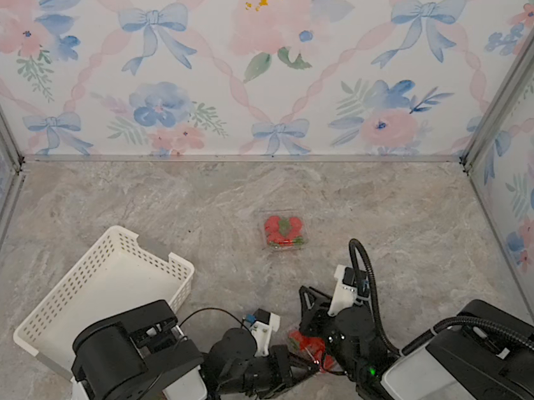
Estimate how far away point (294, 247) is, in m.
1.053
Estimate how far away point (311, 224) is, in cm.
111.0
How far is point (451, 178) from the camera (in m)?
1.206
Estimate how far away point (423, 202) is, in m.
1.150
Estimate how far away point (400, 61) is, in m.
1.054
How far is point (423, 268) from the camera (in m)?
1.039
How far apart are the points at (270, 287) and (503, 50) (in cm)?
72.2
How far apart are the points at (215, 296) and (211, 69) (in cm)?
50.4
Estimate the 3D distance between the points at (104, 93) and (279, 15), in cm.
43.5
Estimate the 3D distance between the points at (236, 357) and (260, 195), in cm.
52.4
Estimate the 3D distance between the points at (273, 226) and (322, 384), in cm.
34.6
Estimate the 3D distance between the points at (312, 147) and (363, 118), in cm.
14.6
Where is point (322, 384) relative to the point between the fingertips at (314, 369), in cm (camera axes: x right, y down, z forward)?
1.6, 3.2, 1.0
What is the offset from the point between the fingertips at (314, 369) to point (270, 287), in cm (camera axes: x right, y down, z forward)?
-6.4, -12.5, 13.9
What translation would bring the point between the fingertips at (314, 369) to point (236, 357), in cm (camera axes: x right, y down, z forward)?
-14.9, -6.6, -14.4
